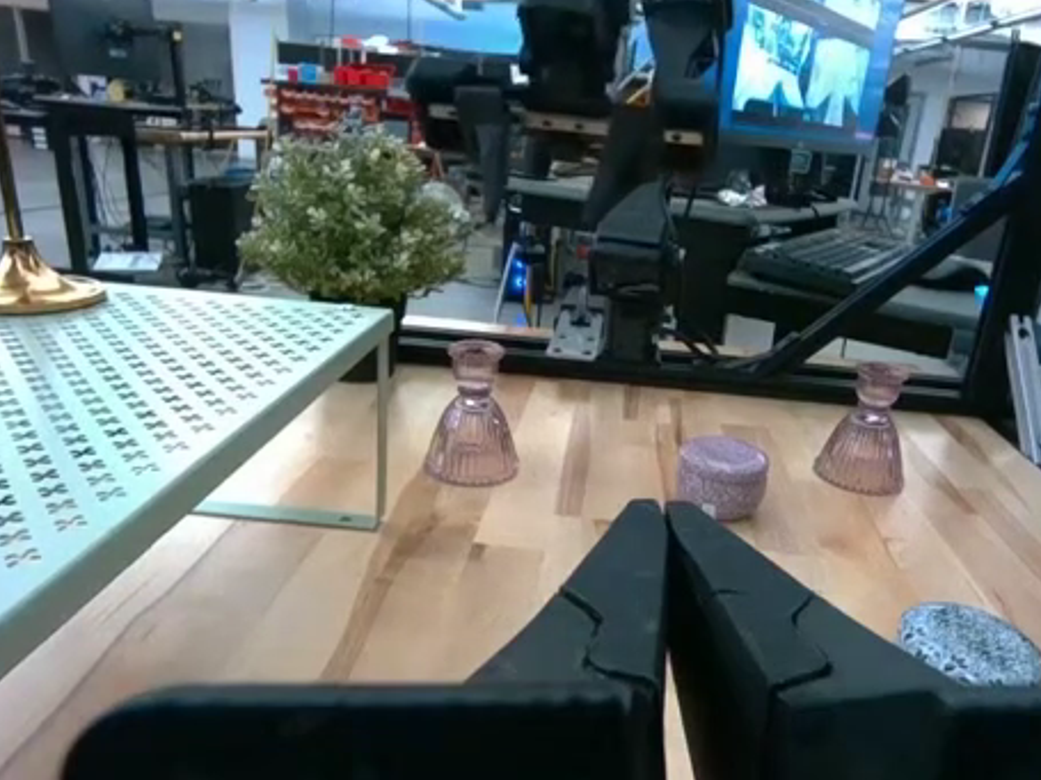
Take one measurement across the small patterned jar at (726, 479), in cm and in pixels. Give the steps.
True size ≈ 5.5 cm
Opposite edges: (678, 479), (765, 479)
Size in the image = 765 - 678 = 87 px
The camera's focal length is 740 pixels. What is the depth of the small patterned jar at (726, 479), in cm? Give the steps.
Depth = focal length · true size / size in the image = 740 · 5.5 / 87 = 46.8 cm
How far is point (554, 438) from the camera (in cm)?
56.9
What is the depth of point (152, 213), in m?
3.386
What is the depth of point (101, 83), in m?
3.238
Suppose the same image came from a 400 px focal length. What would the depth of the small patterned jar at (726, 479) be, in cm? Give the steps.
Depth = focal length · true size / size in the image = 400 · 5.5 / 87 = 25.3 cm
